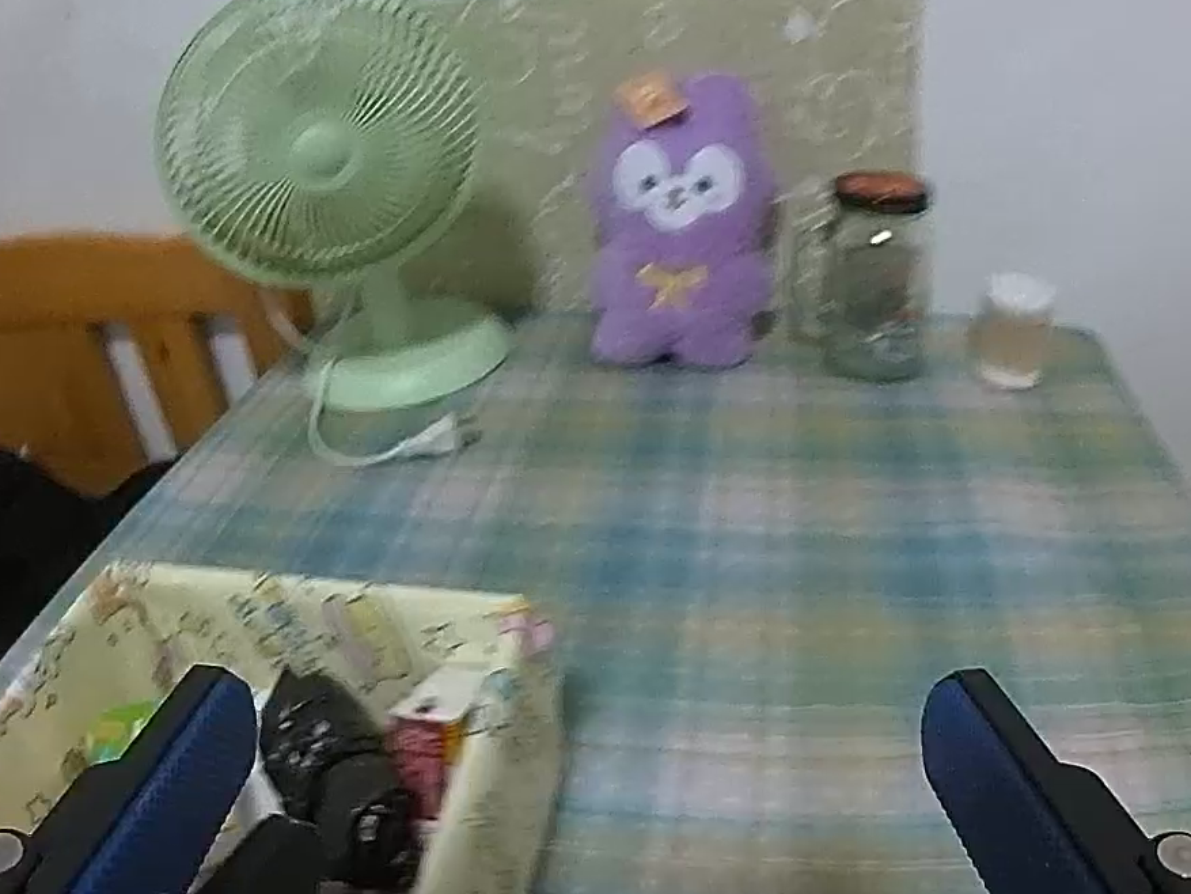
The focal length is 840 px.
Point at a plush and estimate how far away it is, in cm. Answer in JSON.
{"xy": [683, 235], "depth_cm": 58.6}
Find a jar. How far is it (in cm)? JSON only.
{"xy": [880, 276], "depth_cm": 55.3}
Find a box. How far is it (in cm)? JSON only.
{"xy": [486, 867], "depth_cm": 23.1}
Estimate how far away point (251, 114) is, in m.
0.472
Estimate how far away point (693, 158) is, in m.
0.587
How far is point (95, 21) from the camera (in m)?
0.661
